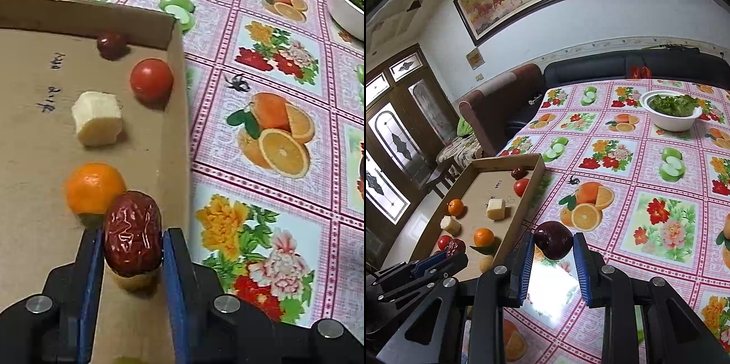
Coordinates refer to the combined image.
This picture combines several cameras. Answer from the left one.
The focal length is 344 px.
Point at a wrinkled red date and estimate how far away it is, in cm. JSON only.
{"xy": [133, 233], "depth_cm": 11.4}
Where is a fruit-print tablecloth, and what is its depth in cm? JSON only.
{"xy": [287, 97], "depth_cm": 29.4}
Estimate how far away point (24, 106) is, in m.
0.249
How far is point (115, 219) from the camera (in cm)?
11.8
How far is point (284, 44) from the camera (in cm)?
34.2
